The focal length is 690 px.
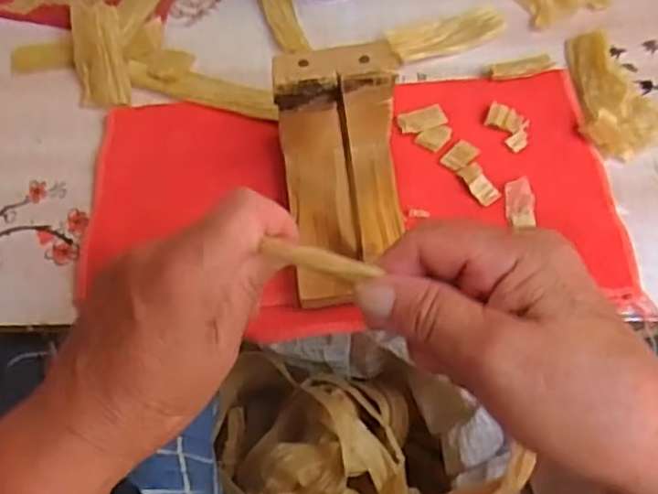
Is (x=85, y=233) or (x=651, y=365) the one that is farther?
(x=85, y=233)

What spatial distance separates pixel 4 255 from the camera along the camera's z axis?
0.398 m

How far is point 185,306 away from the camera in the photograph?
0.862 feet

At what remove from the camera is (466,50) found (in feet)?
1.416

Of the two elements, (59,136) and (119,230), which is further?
(59,136)

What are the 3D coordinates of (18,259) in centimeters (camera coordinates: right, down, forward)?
(-17.8, 0.7, 39.6)

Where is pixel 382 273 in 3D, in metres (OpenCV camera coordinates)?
(0.020, 0.010, 0.255)

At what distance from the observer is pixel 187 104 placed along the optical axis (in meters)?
0.426

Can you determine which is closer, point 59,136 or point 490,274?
point 490,274

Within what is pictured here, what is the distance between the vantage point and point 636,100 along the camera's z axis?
1.337 ft

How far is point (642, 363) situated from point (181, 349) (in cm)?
16.2

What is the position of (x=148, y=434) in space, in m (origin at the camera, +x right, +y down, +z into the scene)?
(-0.070, 0.072, 0.267)

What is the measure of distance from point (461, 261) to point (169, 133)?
0.240 meters

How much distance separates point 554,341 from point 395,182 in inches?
7.48

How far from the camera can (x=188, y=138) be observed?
1.360 ft

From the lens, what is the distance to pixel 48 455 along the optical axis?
0.253 metres

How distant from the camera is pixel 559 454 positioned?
208 mm

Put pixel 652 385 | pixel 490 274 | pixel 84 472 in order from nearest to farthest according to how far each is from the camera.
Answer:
pixel 652 385 → pixel 490 274 → pixel 84 472

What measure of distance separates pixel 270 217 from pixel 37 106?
238mm

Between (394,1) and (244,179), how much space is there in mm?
166

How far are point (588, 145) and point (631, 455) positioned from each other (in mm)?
240

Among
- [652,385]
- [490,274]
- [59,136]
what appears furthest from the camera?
[59,136]

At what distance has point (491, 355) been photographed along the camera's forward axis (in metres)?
0.213
